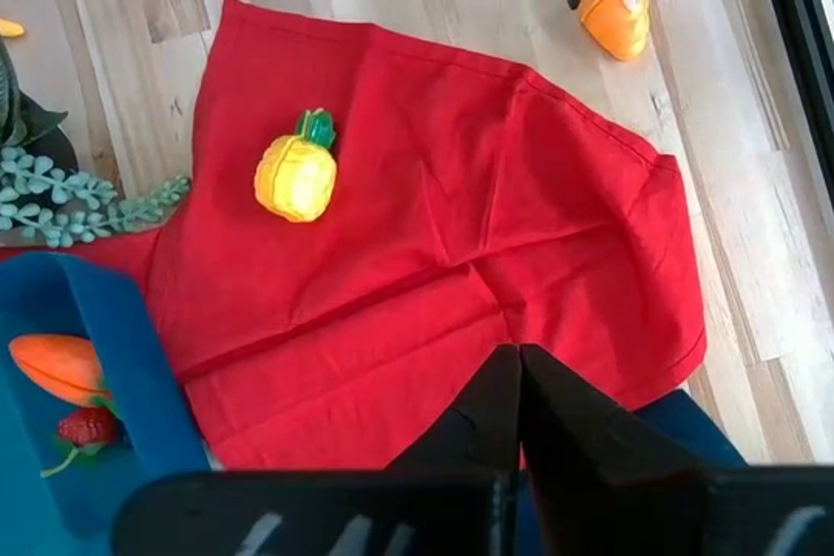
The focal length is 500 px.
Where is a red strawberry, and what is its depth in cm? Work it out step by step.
Position in the image: (90, 427)
Endpoints: (60, 420), (83, 453)
Size in the image = sqrt((83 - 60)**2 + (453 - 420)**2) = 40 px
Physical size ~ 2.7 cm
Distance = focal length * physical size / size in the image = 500 * 2.7 / 40 = 33.8 cm
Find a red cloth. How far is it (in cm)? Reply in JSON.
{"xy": [499, 237], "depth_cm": 34.6}
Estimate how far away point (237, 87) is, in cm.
35.6
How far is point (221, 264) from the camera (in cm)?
34.7
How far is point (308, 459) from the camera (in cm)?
35.0
